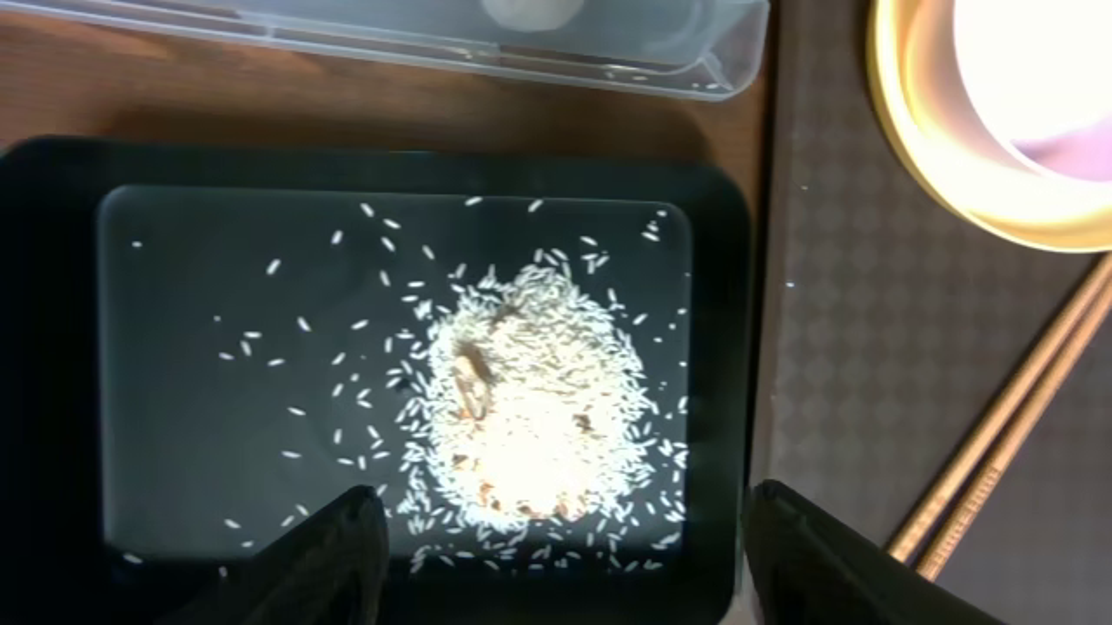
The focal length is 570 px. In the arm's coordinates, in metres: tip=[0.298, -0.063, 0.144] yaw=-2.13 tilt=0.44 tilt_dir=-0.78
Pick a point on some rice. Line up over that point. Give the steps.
Rice: pixel (529, 408)
Where the gripper would land: (522, 383)
Offset right in the picture ≈ 0.003 m
Offset up in the picture ≈ -0.011 m
Picture right, in the arm's axes = (cos(yaw), sin(yaw)) = (cos(-2.13), sin(-2.13)) = (-0.531, -0.848)
Picture up, in the arm's axes = (-sin(yaw), cos(yaw)) = (0.848, -0.531)
Move = offset right * picture right + offset up * picture up = 0.003 * (-0.531, -0.848) + (-0.011) * (0.848, -0.531) = (-0.011, 0.003) m
Goal = tip + move = (0.298, -0.063) + (-0.011, 0.003) = (0.287, -0.060) m
Distance to move = sqrt((-0.011)^2 + 0.003^2) = 0.011 m
Lined up before the move (within 0.02 m)? 0.011 < 0.02, so yes
